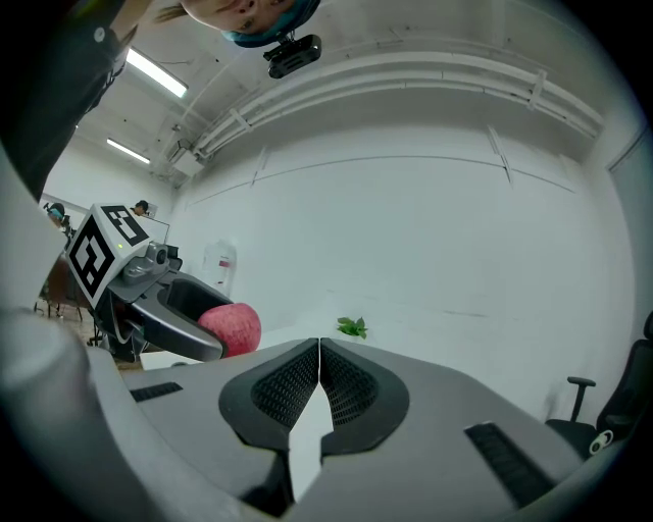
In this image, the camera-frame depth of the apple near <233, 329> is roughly 136 millimeters.
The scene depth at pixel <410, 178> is 929 millimeters.
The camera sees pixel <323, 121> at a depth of 1395 millimeters.
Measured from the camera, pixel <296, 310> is 1084 millimeters away.
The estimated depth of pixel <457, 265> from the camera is 733 millimeters.
